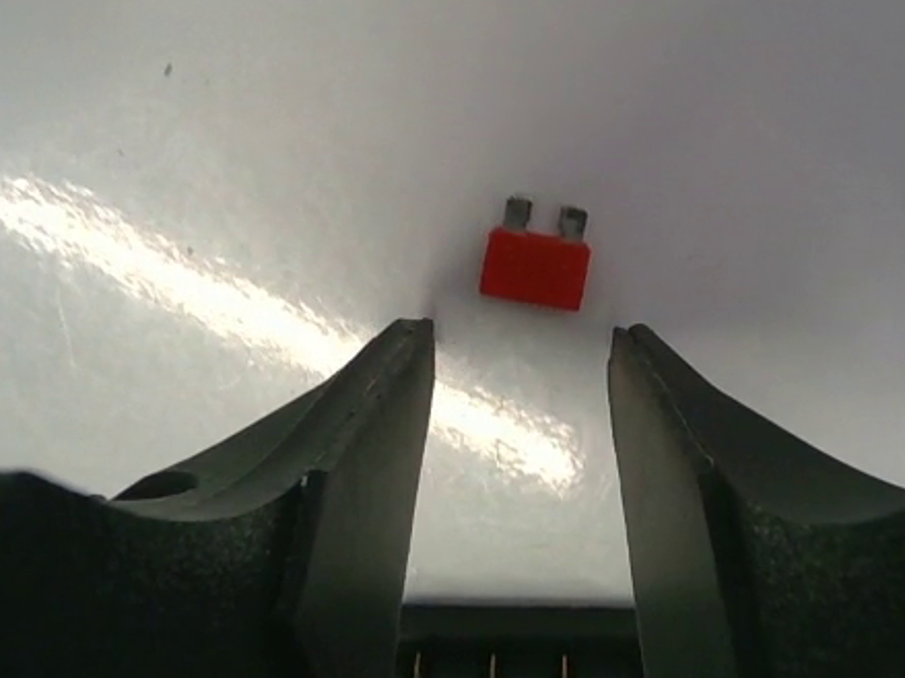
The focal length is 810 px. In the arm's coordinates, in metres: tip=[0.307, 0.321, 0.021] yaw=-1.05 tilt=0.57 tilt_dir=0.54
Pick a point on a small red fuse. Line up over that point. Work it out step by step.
Small red fuse: pixel (537, 268)
Where the gripper would land: (507, 324)
Gap right in the picture ≈ 0.006 m
Gap up in the picture ≈ 0.012 m
Picture right, in the arm's axes = (cos(yaw), sin(yaw)) = (cos(-1.05), sin(-1.05)) = (0.498, -0.867)
Picture up, in the arm's axes = (-sin(yaw), cos(yaw)) = (0.867, 0.498)
Move = gap right · picture right + gap up · picture up = 0.006 · (0.498, -0.867) + 0.012 · (0.867, 0.498) = (0.013, 0.001) m
Target = tip + move = (0.307, 0.321) + (0.013, 0.001) = (0.320, 0.322) m
Distance to move = √(0.013² + 0.001²) = 0.013 m
Lined up before moving (within 0.02 m)? 0.013 < 0.02, so yes
